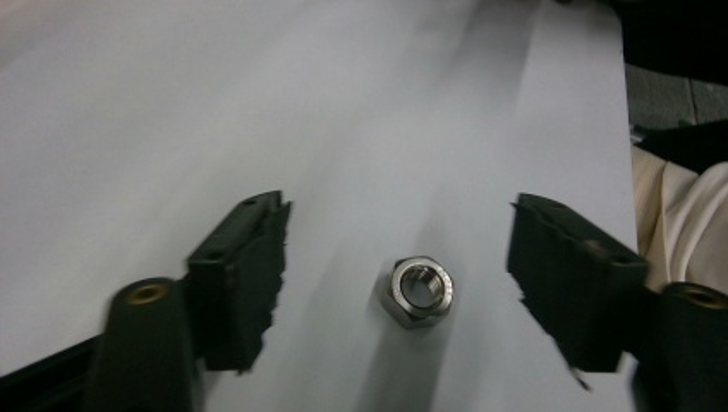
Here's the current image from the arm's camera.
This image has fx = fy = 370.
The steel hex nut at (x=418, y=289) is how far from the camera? It's 4.9 in away.
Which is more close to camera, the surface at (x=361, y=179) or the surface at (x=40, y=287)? The surface at (x=40, y=287) sits closer.
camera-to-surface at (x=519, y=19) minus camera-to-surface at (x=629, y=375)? About 4.7 in further away.
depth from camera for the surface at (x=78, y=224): The surface at (x=78, y=224) sits about 4.9 in away.
